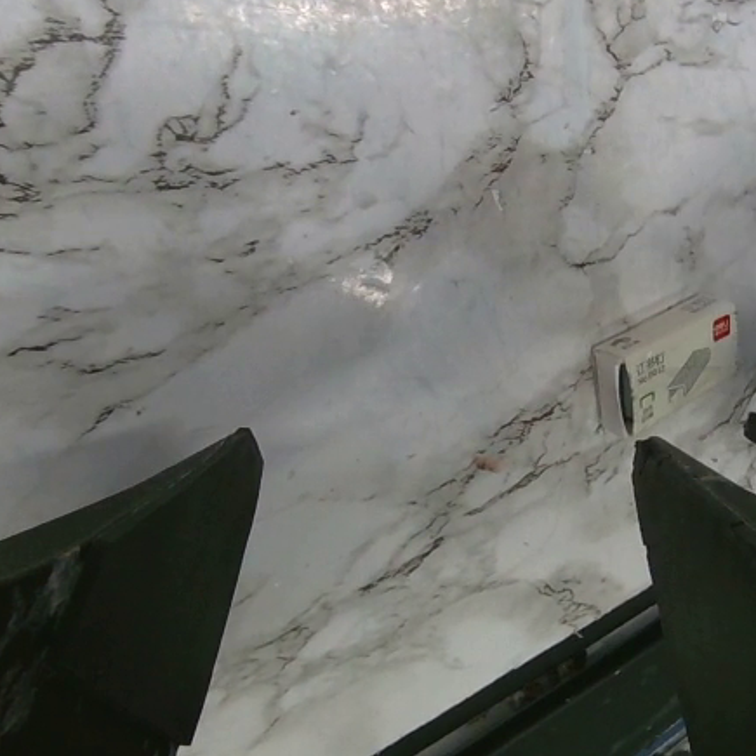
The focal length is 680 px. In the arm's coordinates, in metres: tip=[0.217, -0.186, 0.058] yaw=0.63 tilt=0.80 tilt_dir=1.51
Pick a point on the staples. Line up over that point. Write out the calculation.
Staples: at (668, 365)
Spot straight below the gripper: (354, 392)
Offset right in the picture ≈ 0.104 m
Offset up in the picture ≈ -0.004 m
Picture right, in the arm's axes = (cos(yaw), sin(yaw)) = (cos(0.63), sin(0.63)) = (0.808, 0.589)
Picture up, in the arm's axes = (-sin(yaw), cos(yaw)) = (-0.589, 0.808)
Move = offset right × picture right + offset up × picture up = 0.104 × (0.808, 0.589) + (-0.004) × (-0.589, 0.808) = (0.086, 0.058) m
Target = tip + move = (0.217, -0.186) + (0.086, 0.058) = (0.303, -0.128) m
Distance to move = √(0.086² + 0.058²) = 0.104 m
Lined up before moving (within 0.02 m)? 0.104 ≥ 0.02, so no
